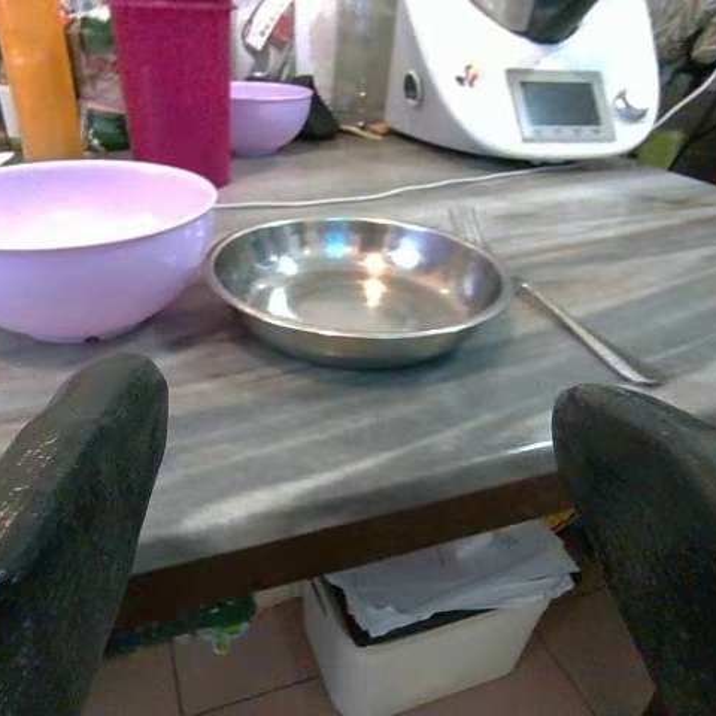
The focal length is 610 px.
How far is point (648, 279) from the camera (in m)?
0.40
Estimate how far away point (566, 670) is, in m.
0.91
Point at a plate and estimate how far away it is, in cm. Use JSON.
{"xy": [358, 288], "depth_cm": 34.9}
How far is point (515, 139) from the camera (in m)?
0.62
